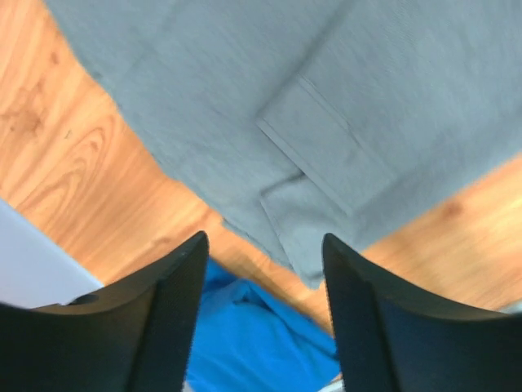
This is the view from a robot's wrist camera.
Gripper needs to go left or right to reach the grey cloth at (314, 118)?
right

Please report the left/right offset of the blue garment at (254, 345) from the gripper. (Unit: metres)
0.010 m to the left

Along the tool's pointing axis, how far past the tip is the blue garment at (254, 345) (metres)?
0.012 m

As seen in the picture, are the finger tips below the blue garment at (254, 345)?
no

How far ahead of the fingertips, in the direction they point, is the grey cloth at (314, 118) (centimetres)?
13.0 cm

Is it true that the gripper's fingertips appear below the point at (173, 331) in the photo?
no

